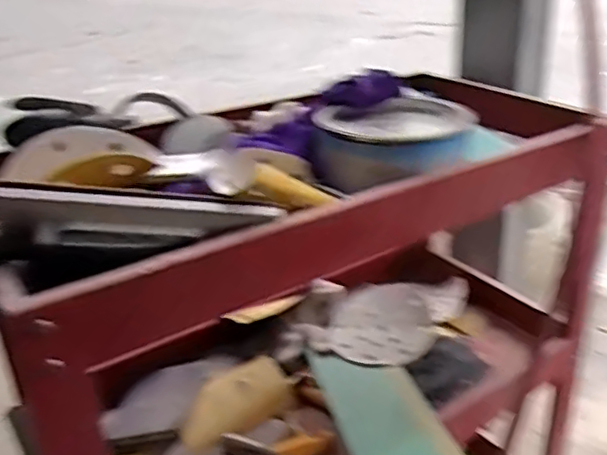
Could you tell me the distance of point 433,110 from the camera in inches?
24.15

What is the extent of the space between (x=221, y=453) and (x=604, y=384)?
3.167ft

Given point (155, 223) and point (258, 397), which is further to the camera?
point (258, 397)

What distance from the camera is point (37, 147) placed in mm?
535

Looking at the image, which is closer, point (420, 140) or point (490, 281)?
point (420, 140)

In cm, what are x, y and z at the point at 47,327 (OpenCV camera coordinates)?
(-15.6, 6.1, 39.7)

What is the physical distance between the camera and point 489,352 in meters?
0.878

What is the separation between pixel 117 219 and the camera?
45.4 cm

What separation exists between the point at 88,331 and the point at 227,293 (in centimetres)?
9.9

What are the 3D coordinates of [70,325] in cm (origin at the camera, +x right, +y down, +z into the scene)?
(-14.5, 6.1, 40.5)

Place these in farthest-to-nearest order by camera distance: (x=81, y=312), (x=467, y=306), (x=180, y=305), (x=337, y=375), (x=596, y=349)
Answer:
(x=596, y=349)
(x=467, y=306)
(x=337, y=375)
(x=180, y=305)
(x=81, y=312)

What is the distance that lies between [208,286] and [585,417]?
105.4 cm

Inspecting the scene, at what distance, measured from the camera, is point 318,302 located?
2.975 feet

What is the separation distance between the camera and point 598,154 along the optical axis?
2.174 ft

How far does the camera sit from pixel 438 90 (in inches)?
35.94

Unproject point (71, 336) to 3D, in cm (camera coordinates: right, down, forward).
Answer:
(-14.6, 6.9, 41.0)

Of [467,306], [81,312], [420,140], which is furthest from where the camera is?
[467,306]

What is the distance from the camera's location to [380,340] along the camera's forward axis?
83.5cm

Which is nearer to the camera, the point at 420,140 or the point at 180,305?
the point at 180,305

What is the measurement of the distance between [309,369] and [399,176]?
14.58 inches

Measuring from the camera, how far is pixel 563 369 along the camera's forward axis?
811 mm

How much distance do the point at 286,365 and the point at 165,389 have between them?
16.1cm

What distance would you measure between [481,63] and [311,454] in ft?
1.852
